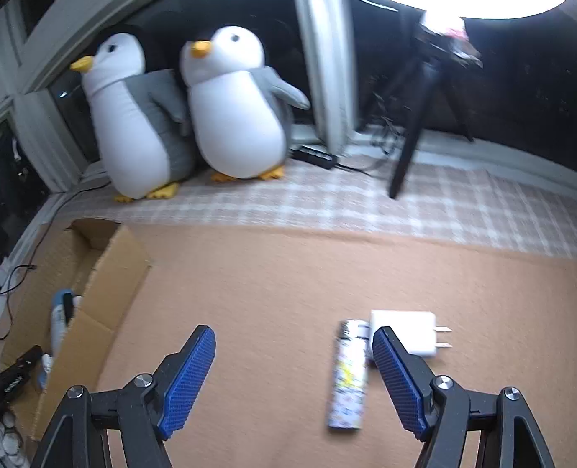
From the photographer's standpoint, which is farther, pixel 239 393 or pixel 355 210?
pixel 355 210

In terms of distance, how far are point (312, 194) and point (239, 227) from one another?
9.3cm

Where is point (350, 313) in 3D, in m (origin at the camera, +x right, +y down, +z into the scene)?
(0.050, 0.064, 0.198)

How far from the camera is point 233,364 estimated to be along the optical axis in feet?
0.605

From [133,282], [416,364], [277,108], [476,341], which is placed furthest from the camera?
[277,108]

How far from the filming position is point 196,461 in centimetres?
13.1

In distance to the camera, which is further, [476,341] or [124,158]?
[124,158]

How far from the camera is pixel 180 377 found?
7.1cm

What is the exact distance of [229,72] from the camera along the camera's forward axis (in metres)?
0.241

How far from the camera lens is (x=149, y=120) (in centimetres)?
29.9

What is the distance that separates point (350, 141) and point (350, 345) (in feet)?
0.948

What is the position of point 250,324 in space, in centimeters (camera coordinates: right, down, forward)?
(-3.2, 7.6, 20.5)

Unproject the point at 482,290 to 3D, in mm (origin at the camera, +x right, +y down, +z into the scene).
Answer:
(177, 46, 184)

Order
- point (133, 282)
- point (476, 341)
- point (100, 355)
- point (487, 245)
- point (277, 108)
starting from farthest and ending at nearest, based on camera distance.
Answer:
1. point (277, 108)
2. point (133, 282)
3. point (487, 245)
4. point (100, 355)
5. point (476, 341)

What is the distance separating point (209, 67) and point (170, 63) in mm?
141

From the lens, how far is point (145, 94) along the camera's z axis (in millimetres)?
279

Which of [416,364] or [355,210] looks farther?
[355,210]

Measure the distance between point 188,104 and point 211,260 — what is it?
218mm

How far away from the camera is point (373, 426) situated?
0.444 feet

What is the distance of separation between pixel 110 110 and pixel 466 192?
0.488m

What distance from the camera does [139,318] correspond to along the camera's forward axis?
227mm

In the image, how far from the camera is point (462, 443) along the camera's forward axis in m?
0.036

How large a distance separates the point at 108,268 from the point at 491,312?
360 mm
